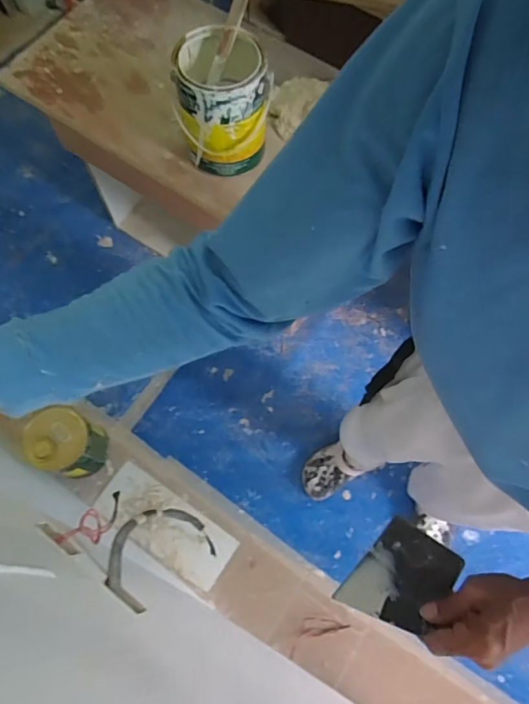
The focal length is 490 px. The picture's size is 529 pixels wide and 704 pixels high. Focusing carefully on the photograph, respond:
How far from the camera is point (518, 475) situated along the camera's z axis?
1.430 ft

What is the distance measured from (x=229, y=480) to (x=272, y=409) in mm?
254

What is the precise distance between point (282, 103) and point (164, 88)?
0.906 ft

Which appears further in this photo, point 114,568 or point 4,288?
point 4,288

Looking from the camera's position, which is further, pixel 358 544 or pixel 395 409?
pixel 358 544

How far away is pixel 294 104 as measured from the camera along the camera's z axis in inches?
42.47

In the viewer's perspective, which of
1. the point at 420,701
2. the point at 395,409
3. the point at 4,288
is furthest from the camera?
the point at 4,288

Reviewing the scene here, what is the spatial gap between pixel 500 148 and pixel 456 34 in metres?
0.049

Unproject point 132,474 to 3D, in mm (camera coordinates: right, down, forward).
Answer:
(-388, 361, 1434)

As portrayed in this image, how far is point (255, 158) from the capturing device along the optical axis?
100.7 cm

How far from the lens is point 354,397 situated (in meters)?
1.545

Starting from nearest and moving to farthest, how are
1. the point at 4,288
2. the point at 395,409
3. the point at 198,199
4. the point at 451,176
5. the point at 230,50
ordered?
the point at 451,176 → the point at 395,409 → the point at 230,50 → the point at 198,199 → the point at 4,288

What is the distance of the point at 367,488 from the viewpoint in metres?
1.423

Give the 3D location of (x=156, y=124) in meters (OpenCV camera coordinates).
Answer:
(-0.234, -0.494, 1.057)

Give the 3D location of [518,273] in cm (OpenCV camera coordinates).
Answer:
(12.9, -4.0, 24.7)

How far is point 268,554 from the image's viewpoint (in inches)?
54.17

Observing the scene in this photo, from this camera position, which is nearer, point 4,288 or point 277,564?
point 277,564

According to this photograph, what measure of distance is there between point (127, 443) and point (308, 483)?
55.4 centimetres

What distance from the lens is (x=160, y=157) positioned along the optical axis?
103.7 cm

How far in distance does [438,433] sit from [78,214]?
62.28 inches

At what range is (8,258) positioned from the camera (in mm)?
1733

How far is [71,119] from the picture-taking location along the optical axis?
3.483 feet

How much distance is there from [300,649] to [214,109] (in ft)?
4.284
